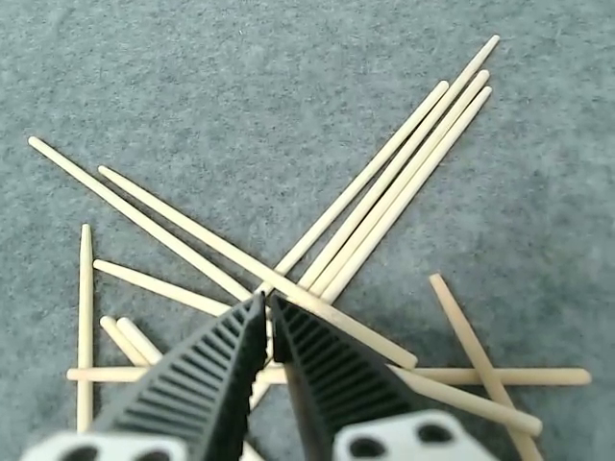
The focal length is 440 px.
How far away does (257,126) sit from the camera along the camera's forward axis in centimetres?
21.0

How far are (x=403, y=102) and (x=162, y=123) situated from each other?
0.118m

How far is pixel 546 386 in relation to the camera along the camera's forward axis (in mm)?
150

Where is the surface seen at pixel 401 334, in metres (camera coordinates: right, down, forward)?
(0.038, 0.040, 0.162)

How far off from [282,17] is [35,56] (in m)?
0.146

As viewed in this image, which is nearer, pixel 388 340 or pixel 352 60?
pixel 388 340

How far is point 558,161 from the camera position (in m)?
0.185

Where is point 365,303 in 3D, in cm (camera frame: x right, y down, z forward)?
(2.6, 3.0, 16.8)

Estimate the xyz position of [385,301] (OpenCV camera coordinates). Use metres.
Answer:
(0.034, 0.029, 0.168)

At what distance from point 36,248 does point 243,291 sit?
9.9cm

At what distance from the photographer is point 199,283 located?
176 millimetres

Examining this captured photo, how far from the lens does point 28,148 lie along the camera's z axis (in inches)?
8.77

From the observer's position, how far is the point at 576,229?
0.569ft

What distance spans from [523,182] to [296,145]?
0.322 feet

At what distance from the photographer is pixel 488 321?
16.2 centimetres

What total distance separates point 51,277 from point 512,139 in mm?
207

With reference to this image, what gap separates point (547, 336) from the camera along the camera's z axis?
0.158 metres

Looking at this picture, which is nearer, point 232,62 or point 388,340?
point 388,340

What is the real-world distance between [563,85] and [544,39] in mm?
31

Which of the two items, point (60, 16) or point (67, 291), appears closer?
point (67, 291)

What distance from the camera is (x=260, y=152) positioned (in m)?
0.203
